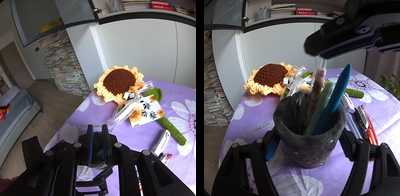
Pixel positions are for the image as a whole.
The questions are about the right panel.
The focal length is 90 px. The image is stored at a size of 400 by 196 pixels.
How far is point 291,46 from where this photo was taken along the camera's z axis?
554mm

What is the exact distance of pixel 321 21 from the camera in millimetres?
489

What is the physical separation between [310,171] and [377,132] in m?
0.159

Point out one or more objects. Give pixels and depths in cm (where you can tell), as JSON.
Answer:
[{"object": "purple floral tablecloth", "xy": [392, 117]}, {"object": "dark grey felt pen holder", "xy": [310, 137], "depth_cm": 6.3}, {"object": "clear pink-patterned pen", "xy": [317, 84]}, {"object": "blue pen", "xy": [334, 102], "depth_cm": 8.0}, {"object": "pale green pen", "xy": [322, 105], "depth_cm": 9.2}]

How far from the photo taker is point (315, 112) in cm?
9.6

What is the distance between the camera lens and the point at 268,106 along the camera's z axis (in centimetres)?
25.2

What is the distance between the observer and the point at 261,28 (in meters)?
0.436

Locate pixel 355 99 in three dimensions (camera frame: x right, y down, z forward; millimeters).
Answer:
(159, 5, 245)

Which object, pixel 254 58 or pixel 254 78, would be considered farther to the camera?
pixel 254 58

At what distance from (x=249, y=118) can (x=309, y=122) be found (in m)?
0.185

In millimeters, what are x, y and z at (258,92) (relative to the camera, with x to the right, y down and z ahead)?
(-163, -20, 319)

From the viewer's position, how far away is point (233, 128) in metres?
0.184

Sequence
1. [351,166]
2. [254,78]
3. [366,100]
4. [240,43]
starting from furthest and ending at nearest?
[240,43] → [254,78] → [366,100] → [351,166]

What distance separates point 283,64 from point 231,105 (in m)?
0.615

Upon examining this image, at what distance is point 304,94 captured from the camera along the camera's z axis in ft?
0.352

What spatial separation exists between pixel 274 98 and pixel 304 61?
0.454 m

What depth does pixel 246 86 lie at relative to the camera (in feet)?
0.893

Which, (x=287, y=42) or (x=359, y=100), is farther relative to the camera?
(x=287, y=42)
